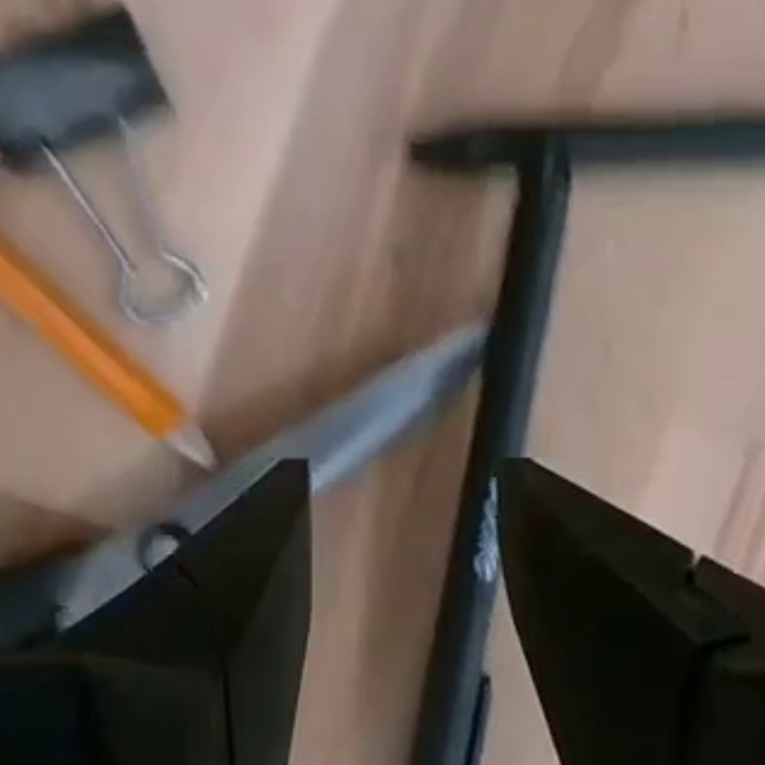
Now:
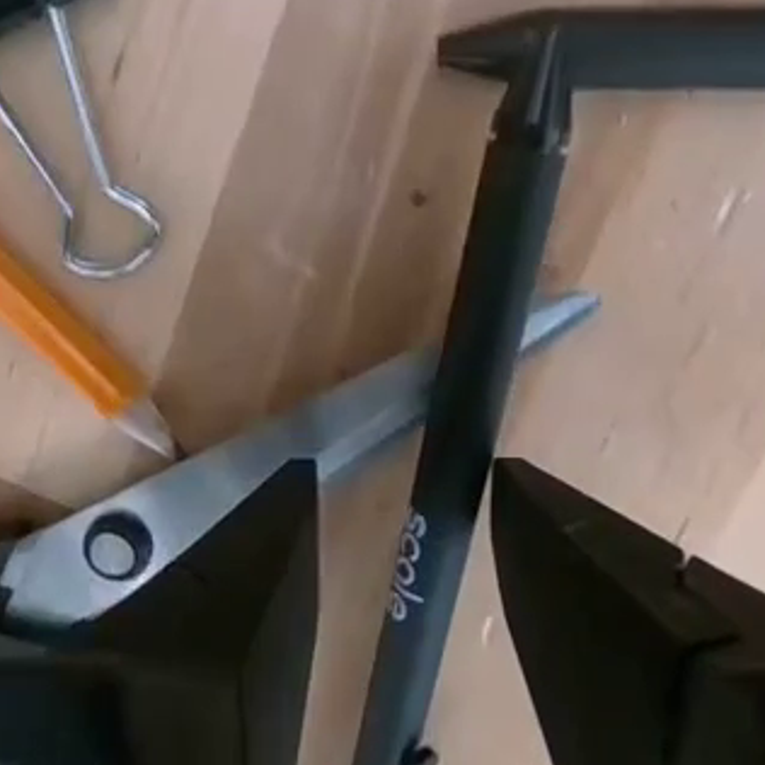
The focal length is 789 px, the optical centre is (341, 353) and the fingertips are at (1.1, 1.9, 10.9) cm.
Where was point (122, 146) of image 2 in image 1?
[172, 224]
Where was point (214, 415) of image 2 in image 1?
[247, 435]
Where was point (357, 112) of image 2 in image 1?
[350, 198]
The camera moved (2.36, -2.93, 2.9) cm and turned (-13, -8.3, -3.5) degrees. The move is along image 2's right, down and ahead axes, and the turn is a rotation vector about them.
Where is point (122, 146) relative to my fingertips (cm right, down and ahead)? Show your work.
Same point in image 1: (172, 224)
Lens distortion: small
Corrected for the turn = (172, 224) rotated by (13, 8.3, 3.5) degrees = (296, 27)
Parallax in x = 296 − 122 = 174 px
Pixels from centre = 296 − 341 = -45 px
Depth = (focal length × move right − pixels from centre × move ahead) ÷ parallax = (789 × 2.36 − (-45) × 2.9) ÷ 174 = (1862.04 − (-130.5)) ÷ 174 = 1992.54 ÷ 174 = 11.5 cm
Right of the camera = (x − centre x) × depth ÷ focal length = (122 − 341) × 11.5 ÷ 789 = -3.2 cm
Down from the camera = (y − centre y) × depth ÷ focal length = (146 − 353) × 11.5 ÷ 789 = -3.0 cm
Offset = (right, down, depth) − fingertips = (-3.2, -3.0, 11.5) − (1.1, 1.9, 10.9) = (-4.3, -4.9, 0.6) cm
Between the fingers? no
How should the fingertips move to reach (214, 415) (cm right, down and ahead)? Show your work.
Same point in image 1: (247, 435)
Lens distortion: small
Corrected for the turn = (247, 435) rotated by (13, 8.3, 3.5) degrees = (363, 253)
Parallax in y = 253 − 415 = -162 px
Pixels from centre = 253 − 353 = -100 px
Depth = (focal length × move down − pixels from centre × move ahead) ÷ parallax = (789 × (-2.93) − (-100) × 2.9) ÷ (-162) = (-2311.77 − (-290)) ÷ (-162) = -2021.77 ÷ (-162) = 12.5 cm
Right of the camera = (x − centre x) × depth ÷ focal length = (214 − 341) × 12.5 ÷ 789 = -2.0 cm
Down from the camera = (y − centre y) × depth ÷ focal length = (415 − 353) × 12.5 ÷ 789 = 1.0 cm
Offset = (right, down, depth) − fingertips = (-2.0, 1.0, 12.5) − (1.1, 1.9, 10.9) = (-3.1, -0.9, 1.6) cm
Between the fingers? no
